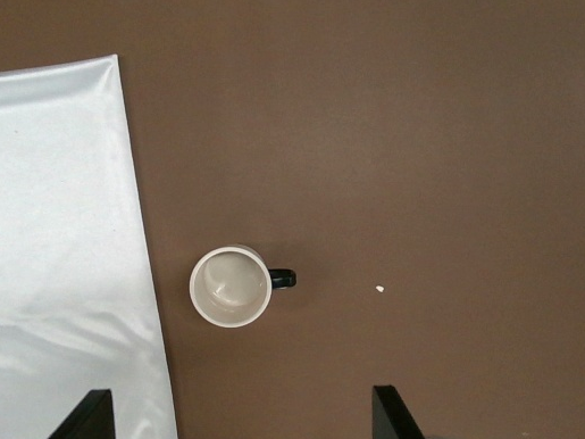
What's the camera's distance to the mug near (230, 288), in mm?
581 mm
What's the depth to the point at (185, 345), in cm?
58.9 cm
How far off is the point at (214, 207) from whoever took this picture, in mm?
584 mm
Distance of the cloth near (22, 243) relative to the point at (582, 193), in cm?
75.9 cm
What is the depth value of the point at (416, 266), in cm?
60.1 cm
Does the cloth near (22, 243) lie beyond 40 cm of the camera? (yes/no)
Yes
